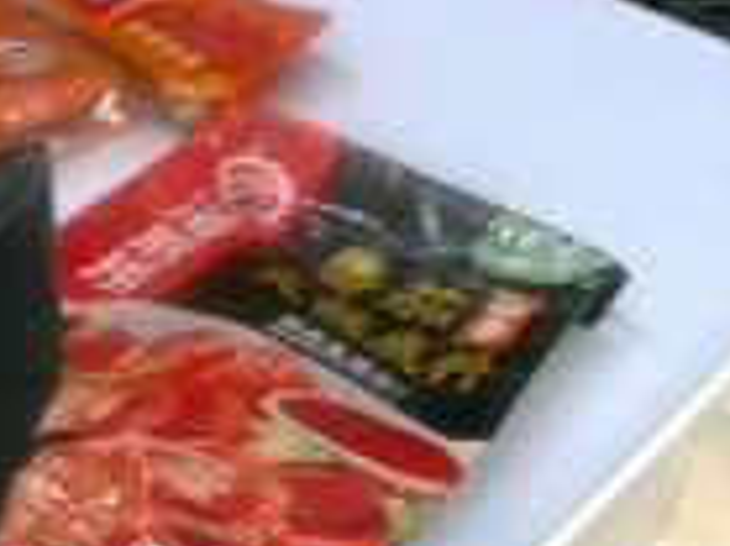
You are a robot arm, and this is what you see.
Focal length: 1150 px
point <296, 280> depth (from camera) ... 13.6 in
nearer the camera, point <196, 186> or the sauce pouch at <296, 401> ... The sauce pouch at <296, 401>
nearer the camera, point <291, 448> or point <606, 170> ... Point <291, 448>
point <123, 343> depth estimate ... 11.5 in
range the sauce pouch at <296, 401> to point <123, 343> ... 1.8 in
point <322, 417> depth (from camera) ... 11.2 in
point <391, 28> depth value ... 21.0 in
